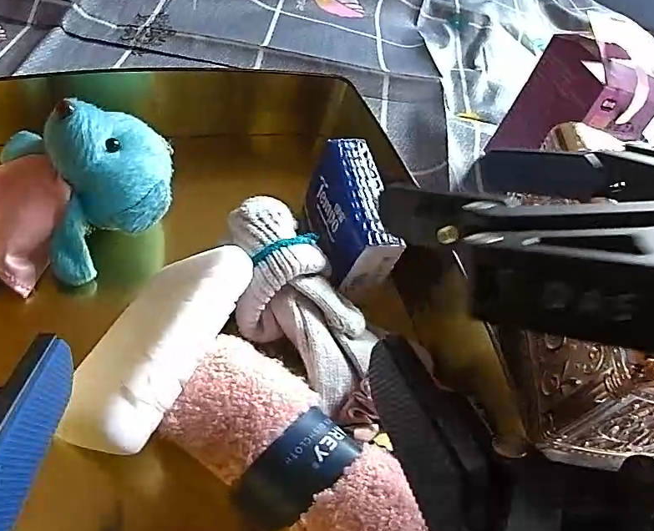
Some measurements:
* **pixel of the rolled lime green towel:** not in the image
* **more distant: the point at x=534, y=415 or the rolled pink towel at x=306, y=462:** point at x=534, y=415
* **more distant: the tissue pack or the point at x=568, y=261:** tissue pack
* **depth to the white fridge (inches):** not found
